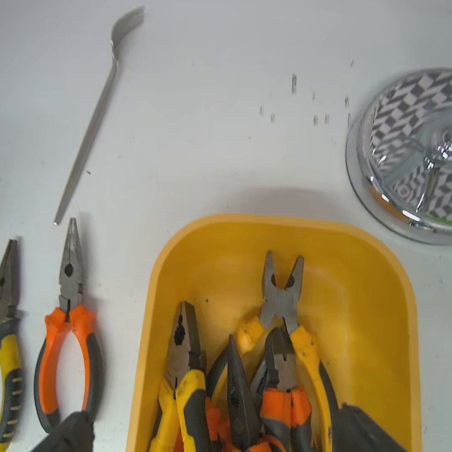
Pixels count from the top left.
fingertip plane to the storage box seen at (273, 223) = 11 cm
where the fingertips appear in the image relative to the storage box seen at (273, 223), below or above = below
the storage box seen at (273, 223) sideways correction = right: 5 cm
